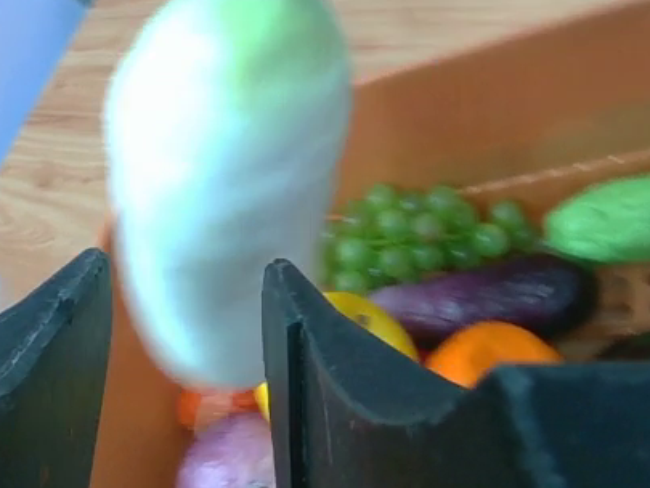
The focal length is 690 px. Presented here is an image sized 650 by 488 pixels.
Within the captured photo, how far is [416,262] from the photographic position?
40.0 cm

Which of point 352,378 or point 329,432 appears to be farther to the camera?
point 352,378

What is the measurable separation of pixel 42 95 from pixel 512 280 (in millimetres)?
653

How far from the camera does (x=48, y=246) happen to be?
26.49 inches

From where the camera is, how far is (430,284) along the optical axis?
395 millimetres

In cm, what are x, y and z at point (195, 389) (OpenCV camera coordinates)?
(-7.8, 8.6, 41.2)

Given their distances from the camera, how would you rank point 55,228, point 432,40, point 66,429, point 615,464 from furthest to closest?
point 55,228, point 432,40, point 66,429, point 615,464

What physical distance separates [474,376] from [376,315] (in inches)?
2.23

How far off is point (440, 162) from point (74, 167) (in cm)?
45.9

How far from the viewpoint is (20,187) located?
74.3cm

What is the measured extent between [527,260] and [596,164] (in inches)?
2.44

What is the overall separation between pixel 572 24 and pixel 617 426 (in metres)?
0.30

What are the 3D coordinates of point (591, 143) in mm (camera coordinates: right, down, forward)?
(133, -52, 371)

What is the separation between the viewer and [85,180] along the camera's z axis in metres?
0.69

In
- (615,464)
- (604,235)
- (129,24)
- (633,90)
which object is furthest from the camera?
(129,24)

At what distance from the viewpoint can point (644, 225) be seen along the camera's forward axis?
364 millimetres

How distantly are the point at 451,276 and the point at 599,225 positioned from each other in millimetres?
77

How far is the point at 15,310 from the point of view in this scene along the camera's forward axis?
0.10 m

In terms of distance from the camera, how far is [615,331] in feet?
1.27

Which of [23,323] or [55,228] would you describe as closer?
[23,323]

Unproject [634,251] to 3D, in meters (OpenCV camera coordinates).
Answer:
(0.151, 0.002, 0.370)

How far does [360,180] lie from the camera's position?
0.41m
